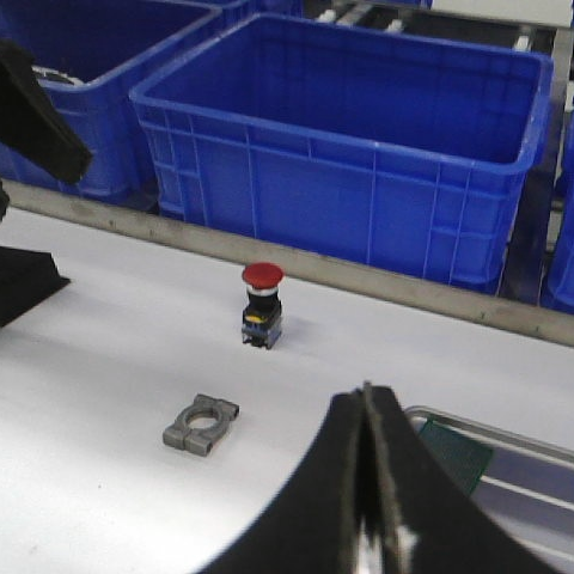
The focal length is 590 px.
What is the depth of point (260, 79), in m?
0.873
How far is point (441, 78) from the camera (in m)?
0.810
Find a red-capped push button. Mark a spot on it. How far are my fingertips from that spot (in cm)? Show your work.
Where the fingertips would meet: pixel (368, 434), depth: about 11.7 cm
Red-capped push button: pixel (262, 275), depth: about 54.3 cm
Forward = object depth - fingertip depth = 54.3 - 11.7 = 42.6 cm
Right of the fingertips: about -8.7 cm
Down from the fingertips: about -3.0 cm
Distance = sqrt(forward^2 + right^2 + down^2) = sqrt(42.6^2 + (-8.7)^2 + (-3.0)^2) = 43.6 cm
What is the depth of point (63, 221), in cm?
75.5
